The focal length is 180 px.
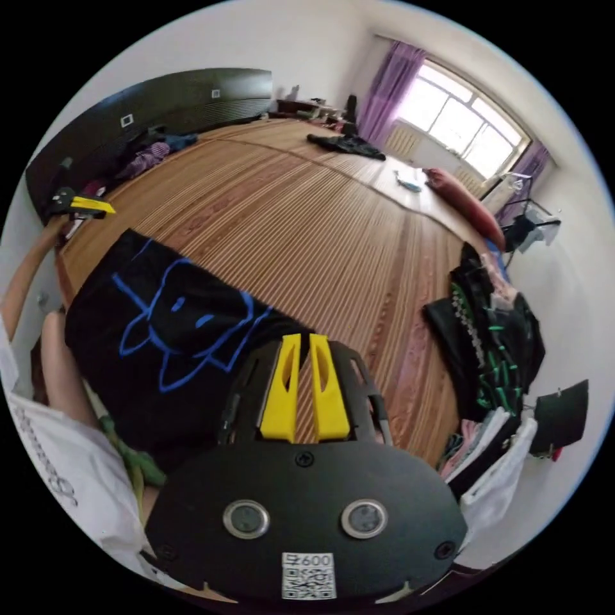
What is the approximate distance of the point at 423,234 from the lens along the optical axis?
0.630 meters

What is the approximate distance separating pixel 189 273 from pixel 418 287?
0.642 meters

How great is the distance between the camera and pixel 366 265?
522mm

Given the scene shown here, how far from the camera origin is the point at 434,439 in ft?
1.016

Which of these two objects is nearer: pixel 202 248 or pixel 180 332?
pixel 180 332

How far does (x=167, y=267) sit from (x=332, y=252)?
0.462m

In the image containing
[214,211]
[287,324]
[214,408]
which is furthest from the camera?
[214,211]

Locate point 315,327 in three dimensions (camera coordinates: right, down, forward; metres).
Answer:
(0.025, 0.030, 0.416)

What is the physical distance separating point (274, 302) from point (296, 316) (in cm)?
6.3

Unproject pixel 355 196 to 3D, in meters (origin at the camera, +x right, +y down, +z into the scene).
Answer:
(0.223, -0.510, 0.674)

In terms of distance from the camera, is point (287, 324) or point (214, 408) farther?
point (287, 324)

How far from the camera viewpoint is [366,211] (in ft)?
2.113

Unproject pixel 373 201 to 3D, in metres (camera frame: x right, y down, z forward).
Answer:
(0.310, -0.508, 0.690)

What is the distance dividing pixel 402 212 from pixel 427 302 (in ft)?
1.680

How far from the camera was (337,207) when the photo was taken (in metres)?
0.613

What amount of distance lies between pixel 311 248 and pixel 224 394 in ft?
1.437

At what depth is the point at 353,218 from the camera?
0.607m

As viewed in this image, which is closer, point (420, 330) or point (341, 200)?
point (420, 330)

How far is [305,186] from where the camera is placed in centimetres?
63.6

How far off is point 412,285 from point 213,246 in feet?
1.977

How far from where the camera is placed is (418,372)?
1.232ft

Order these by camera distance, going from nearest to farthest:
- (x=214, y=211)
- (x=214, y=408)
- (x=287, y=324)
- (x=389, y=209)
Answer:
(x=214, y=408)
(x=287, y=324)
(x=214, y=211)
(x=389, y=209)

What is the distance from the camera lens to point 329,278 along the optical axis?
47.8cm
